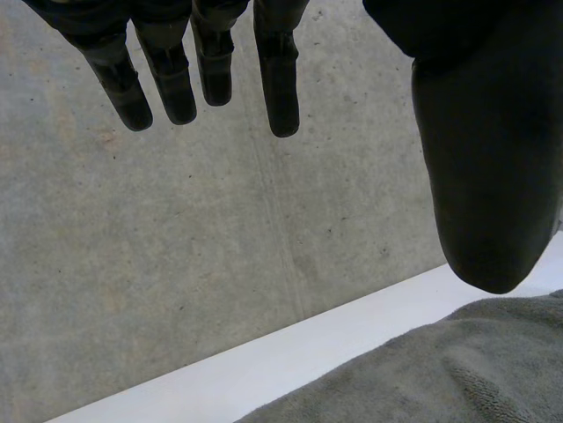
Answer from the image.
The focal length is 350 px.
[INFO] pixel (393, 180) camera range: 73.5 centimetres.
[INFO] camera depth of pixel (99, 215): 55.3 centimetres.
[INFO] pixel (519, 410) distance from lens: 31.2 centimetres.
